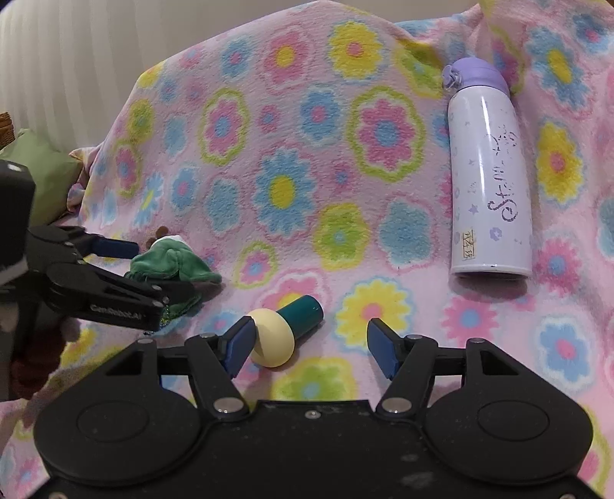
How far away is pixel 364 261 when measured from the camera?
0.236 meters

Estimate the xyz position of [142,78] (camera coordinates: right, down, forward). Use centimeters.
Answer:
(-23.2, -23.5, 27.9)

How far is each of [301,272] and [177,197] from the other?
168 millimetres

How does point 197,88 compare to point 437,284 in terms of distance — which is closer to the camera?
point 437,284

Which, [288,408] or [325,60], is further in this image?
[325,60]

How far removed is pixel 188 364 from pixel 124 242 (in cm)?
22.5

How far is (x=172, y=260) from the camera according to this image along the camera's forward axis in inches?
9.07

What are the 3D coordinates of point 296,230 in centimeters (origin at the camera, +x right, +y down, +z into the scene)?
(-1.6, -2.1, 25.7)

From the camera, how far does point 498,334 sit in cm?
14.5

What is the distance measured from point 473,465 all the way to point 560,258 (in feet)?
0.612

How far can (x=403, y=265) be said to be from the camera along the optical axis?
0.737 ft

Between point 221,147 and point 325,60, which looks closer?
point 325,60

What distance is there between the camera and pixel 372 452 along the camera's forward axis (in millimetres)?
43

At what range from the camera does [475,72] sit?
17.7 cm

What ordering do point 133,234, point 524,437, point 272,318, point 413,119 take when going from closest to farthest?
1. point 524,437
2. point 272,318
3. point 413,119
4. point 133,234

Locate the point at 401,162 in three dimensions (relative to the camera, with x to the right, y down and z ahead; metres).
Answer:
(0.071, -0.076, 0.222)

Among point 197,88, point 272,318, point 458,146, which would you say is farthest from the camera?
point 197,88

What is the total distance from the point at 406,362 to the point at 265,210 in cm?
21.4

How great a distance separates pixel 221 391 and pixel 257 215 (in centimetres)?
22.1

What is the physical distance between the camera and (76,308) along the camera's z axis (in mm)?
122

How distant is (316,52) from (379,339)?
0.249m

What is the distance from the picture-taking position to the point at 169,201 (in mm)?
294

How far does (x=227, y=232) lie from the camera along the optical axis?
27.9 cm
